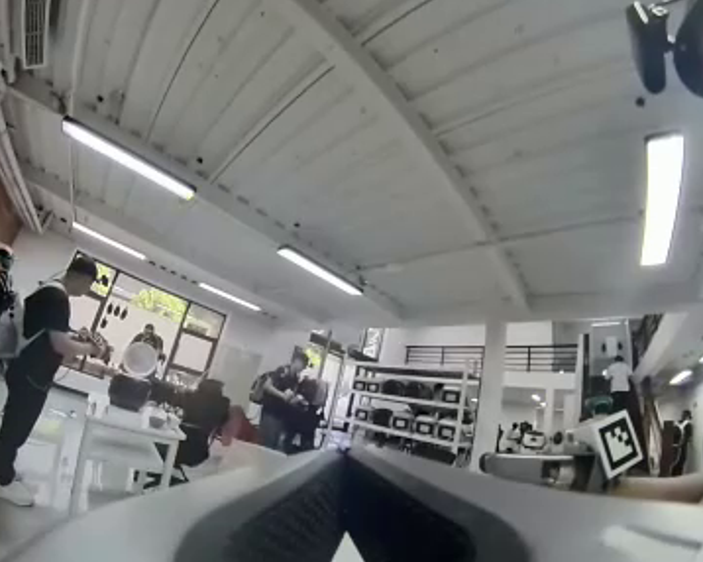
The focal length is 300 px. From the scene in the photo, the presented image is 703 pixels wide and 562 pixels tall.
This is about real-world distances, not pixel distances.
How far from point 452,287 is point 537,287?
1.052 m

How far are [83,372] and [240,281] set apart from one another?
373.6 centimetres

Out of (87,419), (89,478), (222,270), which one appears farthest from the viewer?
(222,270)

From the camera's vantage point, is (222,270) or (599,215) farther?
(222,270)

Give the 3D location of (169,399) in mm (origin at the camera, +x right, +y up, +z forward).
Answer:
(-2208, -1428, 3022)

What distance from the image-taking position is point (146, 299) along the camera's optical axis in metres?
4.670

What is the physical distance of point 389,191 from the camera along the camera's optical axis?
8.001 feet

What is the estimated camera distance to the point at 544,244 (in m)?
2.542

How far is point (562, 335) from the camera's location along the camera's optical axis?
6.915 metres

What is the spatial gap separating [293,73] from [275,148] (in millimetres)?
686

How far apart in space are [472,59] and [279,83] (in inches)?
44.93

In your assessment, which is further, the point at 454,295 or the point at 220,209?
the point at 454,295

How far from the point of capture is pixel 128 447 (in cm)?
141.7

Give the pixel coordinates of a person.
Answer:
(34, 378)

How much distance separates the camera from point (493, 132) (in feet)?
5.565

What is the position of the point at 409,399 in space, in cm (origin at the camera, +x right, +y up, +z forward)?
(75.0, -150.2, 352.4)

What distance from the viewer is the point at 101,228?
3.637 meters

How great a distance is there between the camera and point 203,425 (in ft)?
7.569
